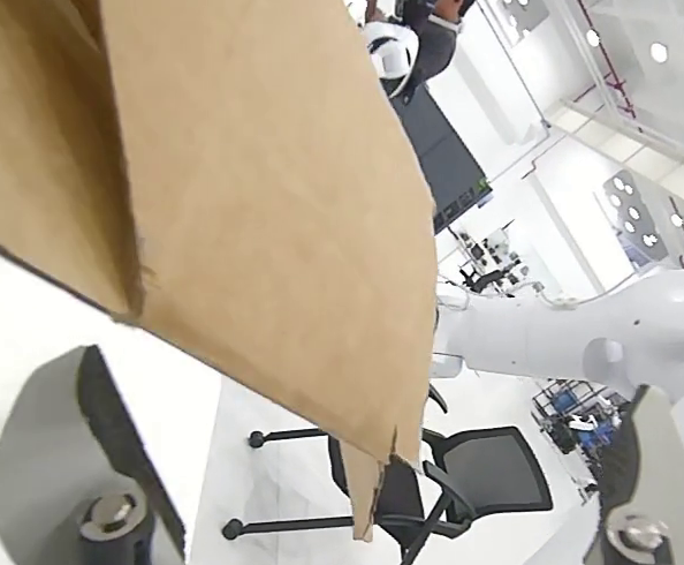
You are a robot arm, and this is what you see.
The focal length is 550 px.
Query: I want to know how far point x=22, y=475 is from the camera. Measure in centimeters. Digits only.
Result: 8.3
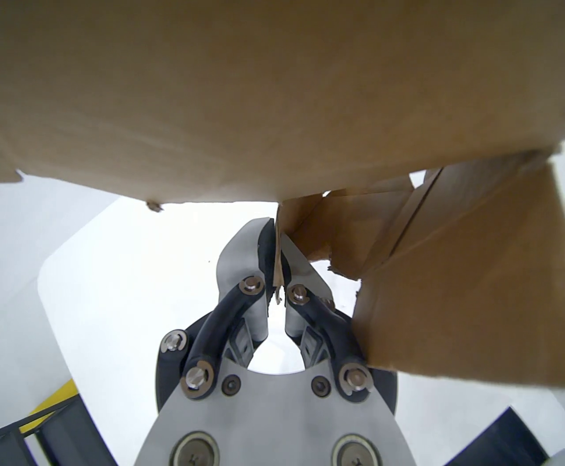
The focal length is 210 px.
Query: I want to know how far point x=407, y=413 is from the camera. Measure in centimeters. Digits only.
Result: 25.1
